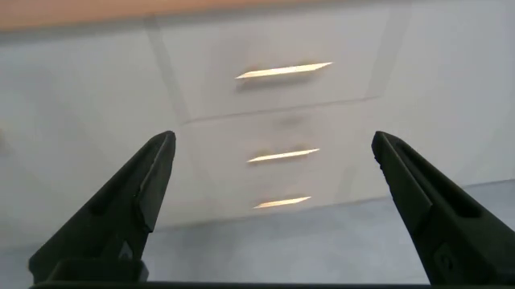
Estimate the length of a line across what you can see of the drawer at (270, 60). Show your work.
True size ≈ 37.3 cm
Edges: (171, 69), (377, 51)
Size in pixels = √((377 − 171)² + (69 − 51)²) = 207 px
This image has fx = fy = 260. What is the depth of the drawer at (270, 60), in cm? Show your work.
Depth = focal length × true size ÷ size in pixels = 260 × 37.3 ÷ 207 = 46.9 cm
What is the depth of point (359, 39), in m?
0.462
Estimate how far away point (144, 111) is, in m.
0.500
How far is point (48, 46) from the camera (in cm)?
38.7
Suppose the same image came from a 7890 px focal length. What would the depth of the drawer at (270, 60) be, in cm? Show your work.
Depth = focal length × true size ÷ size in pixels = 7890 × 37.3 ÷ 207 = 1421.7 cm
